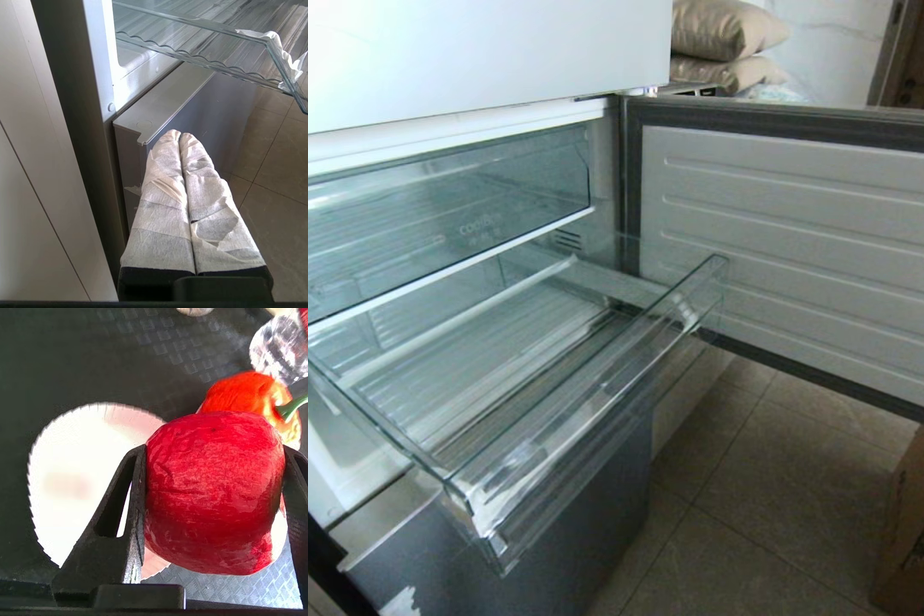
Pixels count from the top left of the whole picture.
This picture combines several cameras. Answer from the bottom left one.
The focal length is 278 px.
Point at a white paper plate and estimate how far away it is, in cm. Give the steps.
Pixel: (74, 479)
Edge pixels: (34, 522), (119, 404)
Apparent size = √((119 - 34)² + (522 - 404)²) = 145 px
Actual size ≈ 8.4 cm
Depth = focal length × actual size / apparent size = 278 × 8.4 / 145 = 16.1 cm
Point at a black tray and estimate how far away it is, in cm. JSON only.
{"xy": [1, 372], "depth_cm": 15.7}
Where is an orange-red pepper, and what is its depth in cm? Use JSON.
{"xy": [245, 393], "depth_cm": 18.7}
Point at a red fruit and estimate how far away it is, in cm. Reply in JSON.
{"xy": [211, 492], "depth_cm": 9.2}
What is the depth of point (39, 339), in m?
0.173
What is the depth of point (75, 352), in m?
0.184
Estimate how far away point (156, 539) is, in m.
0.107
